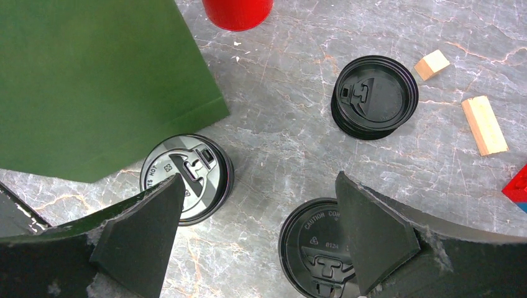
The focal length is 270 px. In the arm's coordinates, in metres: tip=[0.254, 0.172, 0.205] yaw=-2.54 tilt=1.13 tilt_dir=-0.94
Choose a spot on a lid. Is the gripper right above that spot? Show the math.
Lid: at (187, 154)
Where the gripper would land: (268, 200)
Error right in the image ≈ -0.072 m
Error up in the image ≈ 0.035 m
Image right, in the arm's axes = (cos(yaw), sin(yaw)) = (cos(-2.54), sin(-2.54)) = (-0.824, -0.566)
Image up, in the arm's axes = (-sin(yaw), cos(yaw)) = (0.566, -0.824)
Move = error right × image right + error up × image up = -0.072 × (-0.824, -0.566) + 0.035 × (0.566, -0.824) = (0.079, 0.012) m
New position = tip + move = (0.254, 0.172) + (0.079, 0.012) = (0.333, 0.184) m
Length of the move = √(0.079² + 0.012²) = 0.080 m
Lined up (within 0.02 m)? 0.080 ≥ 0.02, so no
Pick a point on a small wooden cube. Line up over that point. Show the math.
Small wooden cube: at (434, 62)
Where the gripper would land: (268, 200)
Error right in the image ≈ 0.217 m
Error up in the image ≈ 0.175 m
Image right, in the arm's axes = (cos(yaw), sin(yaw)) = (cos(-2.54), sin(-2.54)) = (-0.824, -0.566)
Image up, in the arm's axes = (-sin(yaw), cos(yaw)) = (0.566, -0.824)
Move = error right × image right + error up × image up = 0.217 × (-0.824, -0.566) + 0.175 × (0.566, -0.824) = (-0.080, -0.267) m
New position = tip + move = (0.254, 0.172) + (-0.080, -0.267) = (0.174, -0.095) m
Length of the move = √((-0.080)² + (-0.267)²) = 0.279 m
Lined up already (within 0.02 m)? 0.279 ≥ 0.02, so no
